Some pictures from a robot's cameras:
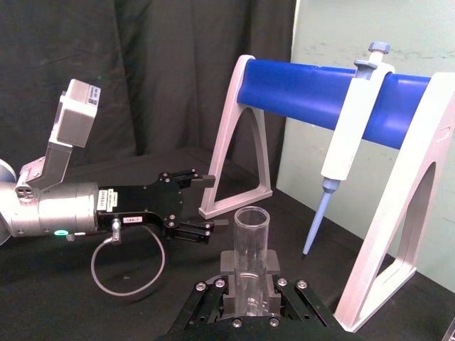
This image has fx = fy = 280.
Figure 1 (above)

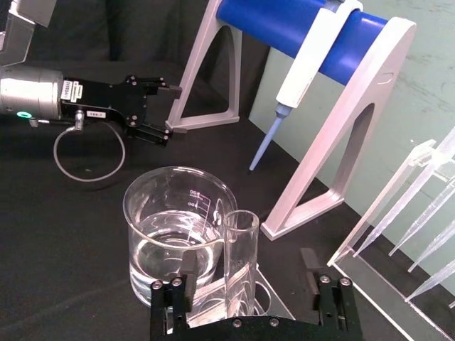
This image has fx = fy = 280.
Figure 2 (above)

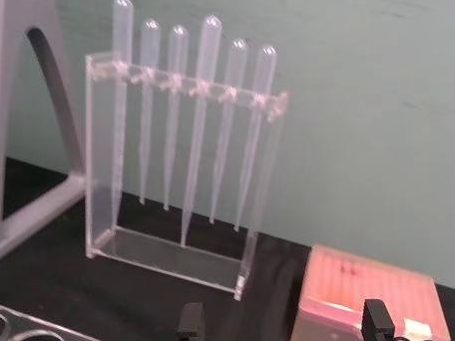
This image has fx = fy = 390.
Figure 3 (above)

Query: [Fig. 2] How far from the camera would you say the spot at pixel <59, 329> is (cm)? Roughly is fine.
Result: It's 26 cm away.
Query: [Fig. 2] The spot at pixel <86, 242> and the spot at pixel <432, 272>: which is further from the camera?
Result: Looks like the spot at pixel <432, 272>.
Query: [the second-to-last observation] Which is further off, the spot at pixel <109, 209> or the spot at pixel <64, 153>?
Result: The spot at pixel <64, 153>, I'd say.
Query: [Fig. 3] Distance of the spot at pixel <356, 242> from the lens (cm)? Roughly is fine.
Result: The camera is 78 cm from the spot at pixel <356, 242>.
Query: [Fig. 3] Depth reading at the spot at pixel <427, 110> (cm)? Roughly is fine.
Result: Looks like 63 cm.
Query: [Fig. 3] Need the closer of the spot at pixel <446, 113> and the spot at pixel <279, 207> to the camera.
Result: The spot at pixel <446, 113> is closer to the camera.
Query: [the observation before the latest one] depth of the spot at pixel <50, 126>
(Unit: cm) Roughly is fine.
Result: It's 47 cm away.
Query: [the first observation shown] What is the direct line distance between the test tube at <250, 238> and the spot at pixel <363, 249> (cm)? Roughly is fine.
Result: About 21 cm apart.
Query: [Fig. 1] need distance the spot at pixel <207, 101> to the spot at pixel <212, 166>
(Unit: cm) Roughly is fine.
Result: approx 38 cm
